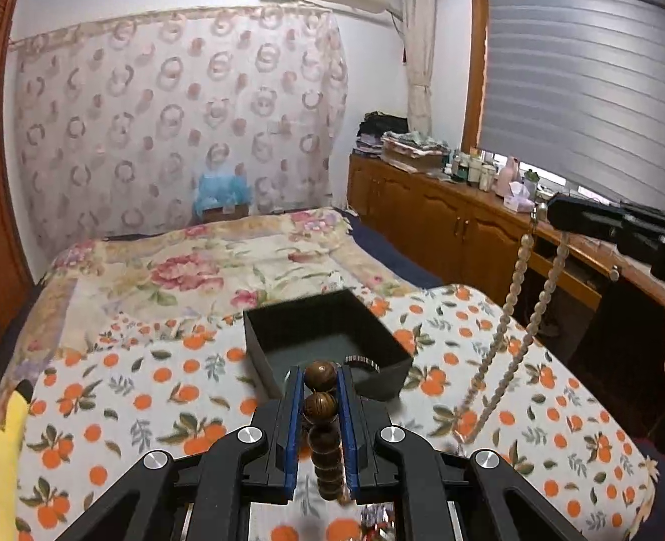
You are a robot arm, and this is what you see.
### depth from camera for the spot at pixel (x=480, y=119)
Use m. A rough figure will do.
1.71 m.

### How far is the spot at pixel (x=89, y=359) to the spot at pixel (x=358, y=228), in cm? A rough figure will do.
130 cm.

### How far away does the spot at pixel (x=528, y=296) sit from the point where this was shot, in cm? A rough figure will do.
137 cm.

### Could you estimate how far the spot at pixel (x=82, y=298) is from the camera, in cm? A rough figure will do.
77 cm.

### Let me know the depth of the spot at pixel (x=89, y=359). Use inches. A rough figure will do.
11 in.

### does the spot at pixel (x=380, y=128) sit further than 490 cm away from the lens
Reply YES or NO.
NO.

